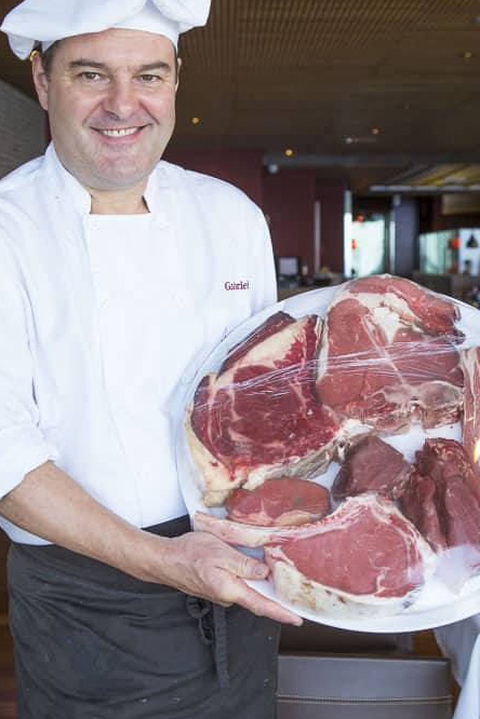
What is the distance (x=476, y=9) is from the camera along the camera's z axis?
6.83 meters

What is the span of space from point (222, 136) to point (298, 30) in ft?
21.5

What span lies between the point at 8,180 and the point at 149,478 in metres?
0.43

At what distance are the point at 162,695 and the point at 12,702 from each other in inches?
82.8

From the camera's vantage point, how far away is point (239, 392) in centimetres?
125

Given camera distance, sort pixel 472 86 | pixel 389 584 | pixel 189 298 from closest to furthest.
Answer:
pixel 389 584 < pixel 189 298 < pixel 472 86

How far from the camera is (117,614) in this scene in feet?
4.43

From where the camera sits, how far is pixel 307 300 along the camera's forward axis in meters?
1.35

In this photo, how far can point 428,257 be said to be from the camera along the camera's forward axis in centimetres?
2715

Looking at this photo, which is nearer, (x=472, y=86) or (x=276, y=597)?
(x=276, y=597)

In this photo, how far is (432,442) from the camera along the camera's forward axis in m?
1.21

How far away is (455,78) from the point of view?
9.46 meters

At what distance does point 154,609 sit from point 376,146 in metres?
14.3

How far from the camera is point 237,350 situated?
1.30 metres

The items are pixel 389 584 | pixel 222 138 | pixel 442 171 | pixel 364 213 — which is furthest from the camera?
pixel 364 213

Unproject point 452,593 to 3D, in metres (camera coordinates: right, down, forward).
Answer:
(0.24, 0.27, 1.16)

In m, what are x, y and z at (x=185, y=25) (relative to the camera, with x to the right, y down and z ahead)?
(-0.07, -0.43, 1.34)

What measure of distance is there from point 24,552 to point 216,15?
6.22m

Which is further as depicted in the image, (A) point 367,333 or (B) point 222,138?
(B) point 222,138

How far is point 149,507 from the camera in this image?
1331 mm

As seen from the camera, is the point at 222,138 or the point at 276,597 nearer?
the point at 276,597

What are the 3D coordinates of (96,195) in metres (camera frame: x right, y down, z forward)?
(-0.19, -0.22, 1.40)

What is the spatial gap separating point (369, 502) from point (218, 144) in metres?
14.1
